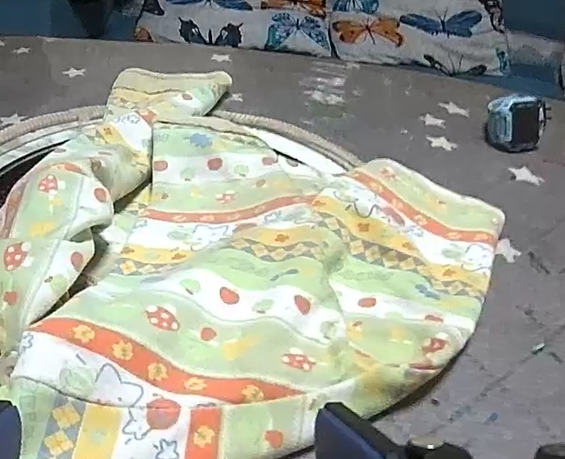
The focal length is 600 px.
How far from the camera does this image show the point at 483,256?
0.314 m

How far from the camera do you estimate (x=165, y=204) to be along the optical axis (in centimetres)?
33.0

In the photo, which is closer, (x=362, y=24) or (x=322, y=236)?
(x=322, y=236)

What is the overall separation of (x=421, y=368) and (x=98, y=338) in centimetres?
12.5

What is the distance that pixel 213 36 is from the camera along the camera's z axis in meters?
1.723

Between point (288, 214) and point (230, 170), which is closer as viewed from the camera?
point (288, 214)

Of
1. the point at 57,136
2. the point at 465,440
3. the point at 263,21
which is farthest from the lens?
the point at 263,21

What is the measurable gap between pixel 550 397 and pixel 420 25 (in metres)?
1.762

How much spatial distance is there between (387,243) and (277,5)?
5.387 feet

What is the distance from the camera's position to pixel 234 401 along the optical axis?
0.672ft

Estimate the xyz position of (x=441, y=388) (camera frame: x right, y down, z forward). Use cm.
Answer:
(6.9, 6.6, 24.4)

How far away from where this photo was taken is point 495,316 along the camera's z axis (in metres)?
0.289

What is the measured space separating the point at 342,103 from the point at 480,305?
0.274m

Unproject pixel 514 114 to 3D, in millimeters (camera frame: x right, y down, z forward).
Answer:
(192, -93, 458)

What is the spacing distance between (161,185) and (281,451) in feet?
0.631

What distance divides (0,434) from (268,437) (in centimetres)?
11.2

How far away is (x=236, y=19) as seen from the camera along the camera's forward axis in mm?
1753

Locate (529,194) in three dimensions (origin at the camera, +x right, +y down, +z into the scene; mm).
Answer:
(181, -27, 409)

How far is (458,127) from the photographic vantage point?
1.645ft

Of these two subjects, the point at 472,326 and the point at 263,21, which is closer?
the point at 472,326

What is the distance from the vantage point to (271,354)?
0.730 ft

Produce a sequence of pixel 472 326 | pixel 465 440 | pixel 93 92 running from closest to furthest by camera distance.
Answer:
1. pixel 465 440
2. pixel 472 326
3. pixel 93 92

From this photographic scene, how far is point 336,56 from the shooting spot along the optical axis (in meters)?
1.784
